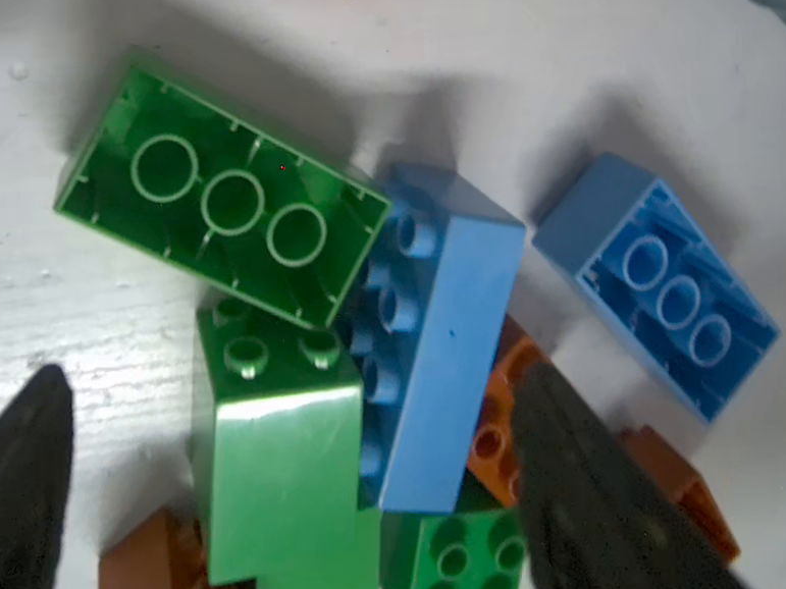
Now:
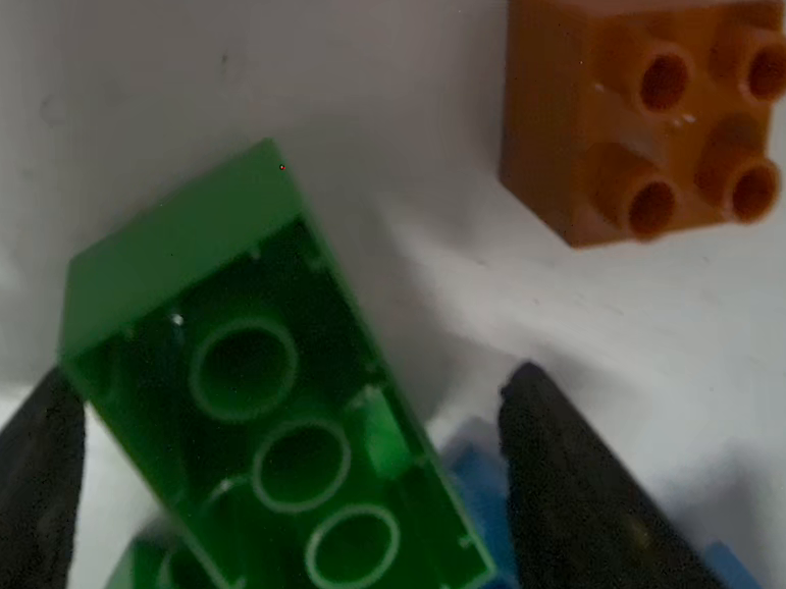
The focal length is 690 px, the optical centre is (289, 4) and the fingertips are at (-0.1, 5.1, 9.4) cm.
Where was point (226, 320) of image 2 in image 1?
[140, 145]
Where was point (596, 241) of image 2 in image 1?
out of view
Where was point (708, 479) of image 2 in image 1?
[588, 117]
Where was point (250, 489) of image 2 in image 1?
[214, 231]
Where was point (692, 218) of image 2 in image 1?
out of view
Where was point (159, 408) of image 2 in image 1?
[136, 212]
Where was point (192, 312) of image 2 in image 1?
[125, 151]
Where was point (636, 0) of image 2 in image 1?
out of view
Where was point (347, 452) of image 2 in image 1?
[255, 181]
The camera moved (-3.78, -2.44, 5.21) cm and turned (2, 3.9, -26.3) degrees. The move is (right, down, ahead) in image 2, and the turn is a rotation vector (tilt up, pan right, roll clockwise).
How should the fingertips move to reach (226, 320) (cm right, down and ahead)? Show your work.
Same point in image 1: (140, 145)
Lens distortion: small
With the camera's turn undone = (140, 145) rotated by (-2, -3.9, 26.3) degrees = (36, 79)
Shift in y = 79 − 320 = -241 px
Pixels from centre = 79 − 4 = 75 px
Depth = (focal length × move down − pixels from centre × move ahead) / shift = (690 × (-2.44) − 75 × 5.21) / (-241) = (-1683.6 − 390.75) / (-241) = -2074.35 / (-241) = 8.6 cm
Right of the camera ≈ -0.8 cm
Down from the camera ≈ 3.7 cm
Offset = (right, down, depth) − fingertips = (-0.8, 3.7, 8.6) − (-0.1, 5.1, 9.4) = (-0.7, -1.4, -0.8) cm
Between the fingers? maybe
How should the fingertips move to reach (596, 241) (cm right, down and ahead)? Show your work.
Same point in image 1: out of view, so can't triangulate
Estimated depth ≈ 9.4 cm
Right of the camera ≈ 4.2 cm
Down from the camera ≈ 3.0 cm
Offset = (right, down, depth) − fingertips = (4.2, 3.0, 9.4) − (-0.1, 5.1, 9.4) = (4.3, -2.1, 0.0) cm
Between the fingers? no
